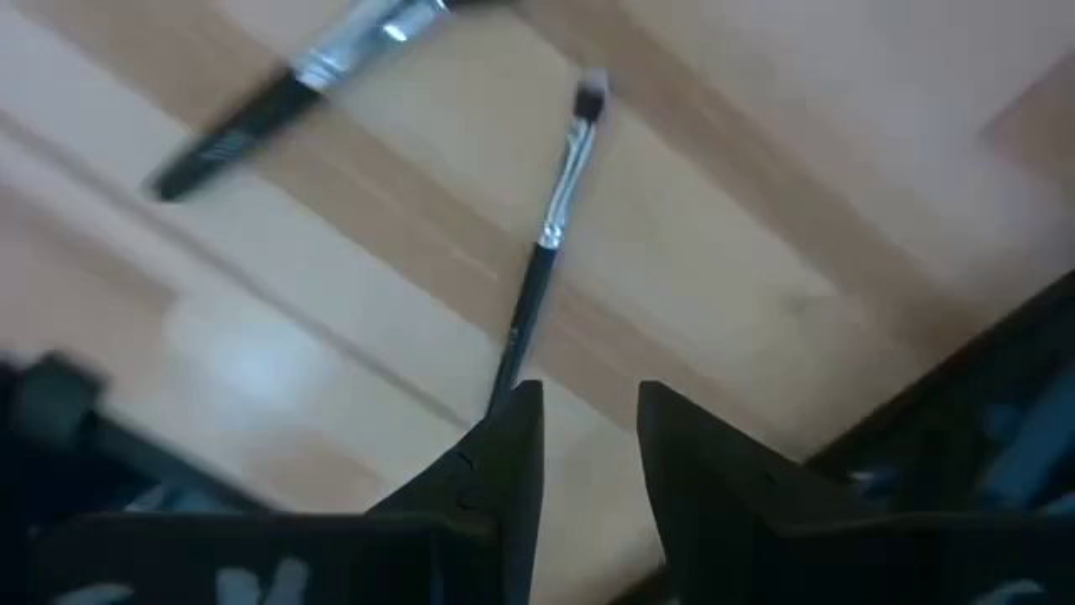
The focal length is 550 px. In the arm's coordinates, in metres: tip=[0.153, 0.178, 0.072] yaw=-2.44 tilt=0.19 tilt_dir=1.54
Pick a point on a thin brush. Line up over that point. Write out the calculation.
Thin brush: pixel (555, 236)
Going straight down, the gripper lands at: (604, 236)
Offset right in the image ≈ -0.016 m
Offset up in the image ≈ 0.001 m
Image right, in the arm's axes = (cos(yaw), sin(yaw)) = (cos(-2.44), sin(-2.44)) = (-0.764, -0.645)
Image up, in the arm's axes = (-sin(yaw), cos(yaw)) = (0.645, -0.764)
Move = offset right × image right + offset up × image up = -0.016 × (-0.764, -0.645) + 0.001 × (0.645, -0.764) = (0.013, 0.010) m
New position = tip + move = (0.153, 0.178) + (0.013, 0.010) = (0.166, 0.188) m
Distance to move = √(0.013² + 0.010²) = 0.016 m
Lined up before moving (within 0.02 m)? 0.016 < 0.02, so yes
